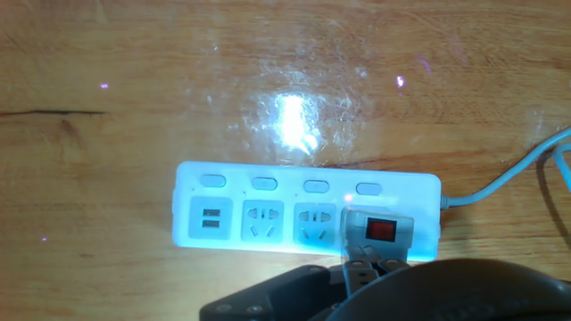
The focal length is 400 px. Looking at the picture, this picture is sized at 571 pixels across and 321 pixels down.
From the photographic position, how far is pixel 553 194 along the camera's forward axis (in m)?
0.355

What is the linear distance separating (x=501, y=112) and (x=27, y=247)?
0.438 meters

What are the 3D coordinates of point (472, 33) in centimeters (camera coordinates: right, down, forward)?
(16.1, -11.4, 36.0)

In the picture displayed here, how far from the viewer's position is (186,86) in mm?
362

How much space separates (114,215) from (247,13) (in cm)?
21.6

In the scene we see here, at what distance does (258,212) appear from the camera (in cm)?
32.6

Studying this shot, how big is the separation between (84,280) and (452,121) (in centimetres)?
35.5

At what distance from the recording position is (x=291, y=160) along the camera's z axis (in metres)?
0.359

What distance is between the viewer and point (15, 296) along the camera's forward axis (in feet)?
1.180

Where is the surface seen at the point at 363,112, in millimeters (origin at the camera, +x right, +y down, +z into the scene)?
(65, -44, 359)

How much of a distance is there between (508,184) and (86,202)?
1.224 ft

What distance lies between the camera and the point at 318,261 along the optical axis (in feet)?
1.158

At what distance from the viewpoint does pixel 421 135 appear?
0.358 m

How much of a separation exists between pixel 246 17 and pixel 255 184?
0.501 ft

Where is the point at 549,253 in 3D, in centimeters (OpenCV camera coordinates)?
(22.6, 8.0, 35.4)

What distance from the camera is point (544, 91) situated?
358 mm

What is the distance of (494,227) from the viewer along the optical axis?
0.355 metres

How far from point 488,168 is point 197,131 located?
0.260 metres
